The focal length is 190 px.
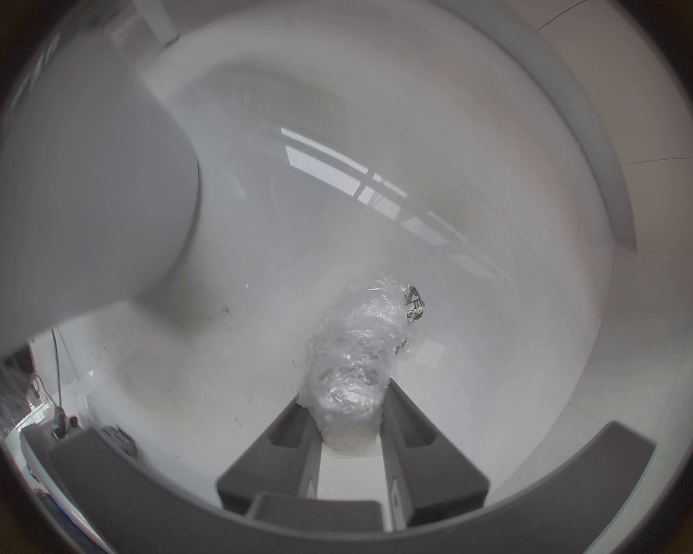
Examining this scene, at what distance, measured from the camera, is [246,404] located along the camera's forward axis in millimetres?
140

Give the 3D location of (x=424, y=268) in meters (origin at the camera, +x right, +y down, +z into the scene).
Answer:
(0.068, -0.007, 0.158)

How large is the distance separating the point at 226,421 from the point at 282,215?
20.1 centimetres

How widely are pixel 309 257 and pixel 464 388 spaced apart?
225 millimetres

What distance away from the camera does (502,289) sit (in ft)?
0.59

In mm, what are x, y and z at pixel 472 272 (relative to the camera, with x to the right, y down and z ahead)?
(125, -4, 168)

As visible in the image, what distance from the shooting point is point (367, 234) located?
0.15 m

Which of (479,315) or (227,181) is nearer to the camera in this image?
(227,181)

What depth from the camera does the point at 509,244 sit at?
176 millimetres

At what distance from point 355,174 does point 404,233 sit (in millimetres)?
63

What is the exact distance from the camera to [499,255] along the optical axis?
0.17 meters

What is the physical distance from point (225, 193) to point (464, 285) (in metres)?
0.23

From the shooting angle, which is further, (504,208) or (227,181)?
(504,208)

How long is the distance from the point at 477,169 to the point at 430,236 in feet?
0.34

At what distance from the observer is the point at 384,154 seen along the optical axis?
144 millimetres

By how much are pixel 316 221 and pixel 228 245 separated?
72 millimetres

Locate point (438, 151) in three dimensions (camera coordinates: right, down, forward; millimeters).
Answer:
(90, -123, 153)

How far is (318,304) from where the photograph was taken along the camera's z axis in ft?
0.47

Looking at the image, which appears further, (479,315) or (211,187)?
(479,315)

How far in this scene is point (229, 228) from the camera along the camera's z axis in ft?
0.43

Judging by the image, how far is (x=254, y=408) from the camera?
0.465ft
